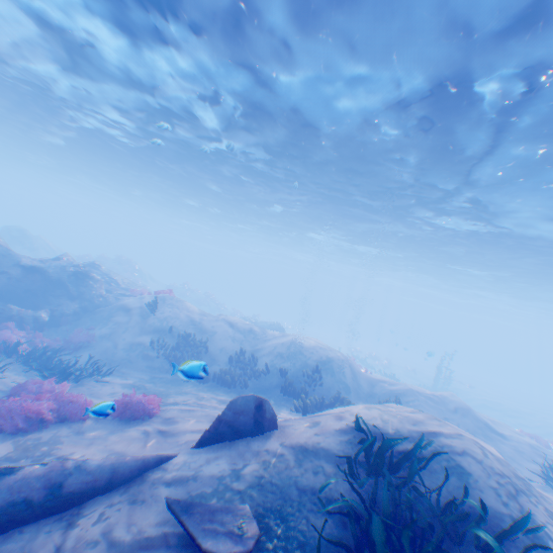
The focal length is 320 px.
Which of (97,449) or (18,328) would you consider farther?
(18,328)

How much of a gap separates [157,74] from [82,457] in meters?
14.2

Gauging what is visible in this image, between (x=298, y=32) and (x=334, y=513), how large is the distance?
1185 cm

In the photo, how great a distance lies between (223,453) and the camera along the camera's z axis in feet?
20.5

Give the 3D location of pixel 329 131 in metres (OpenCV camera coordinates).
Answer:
(2.39, -6.47, 14.23)

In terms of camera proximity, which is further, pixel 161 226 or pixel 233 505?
pixel 161 226

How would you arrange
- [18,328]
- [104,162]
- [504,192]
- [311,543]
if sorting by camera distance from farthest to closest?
[104,162] > [504,192] > [18,328] > [311,543]

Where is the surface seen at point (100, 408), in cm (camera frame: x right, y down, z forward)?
(-300, 225, 537)

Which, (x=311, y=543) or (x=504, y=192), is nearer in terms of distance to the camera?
(x=311, y=543)

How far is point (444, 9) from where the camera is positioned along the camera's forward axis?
7.63 meters

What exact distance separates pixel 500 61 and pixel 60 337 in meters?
19.9

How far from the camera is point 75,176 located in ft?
136

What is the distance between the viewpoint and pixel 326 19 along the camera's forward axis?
876cm

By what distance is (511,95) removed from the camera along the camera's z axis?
31.3 ft

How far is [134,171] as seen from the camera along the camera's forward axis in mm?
30809

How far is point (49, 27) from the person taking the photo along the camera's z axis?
40.8 feet

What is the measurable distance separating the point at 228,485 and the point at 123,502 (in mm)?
1712

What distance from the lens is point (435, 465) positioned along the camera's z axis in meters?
5.77

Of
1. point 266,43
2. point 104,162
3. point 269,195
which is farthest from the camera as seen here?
point 104,162

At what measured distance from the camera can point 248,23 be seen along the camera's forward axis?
9.62 meters

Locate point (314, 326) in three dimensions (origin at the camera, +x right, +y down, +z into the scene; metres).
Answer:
(8.07, 10.87, 67.46)

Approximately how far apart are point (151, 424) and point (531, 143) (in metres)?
15.4

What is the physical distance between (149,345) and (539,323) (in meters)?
74.8
